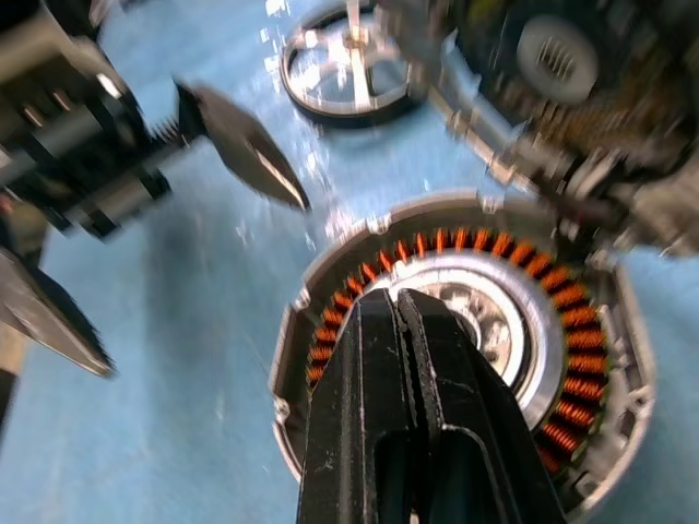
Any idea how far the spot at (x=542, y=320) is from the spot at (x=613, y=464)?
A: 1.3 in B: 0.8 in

A

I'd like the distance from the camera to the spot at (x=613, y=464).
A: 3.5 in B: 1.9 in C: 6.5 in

A

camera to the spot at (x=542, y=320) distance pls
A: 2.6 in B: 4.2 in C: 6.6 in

B

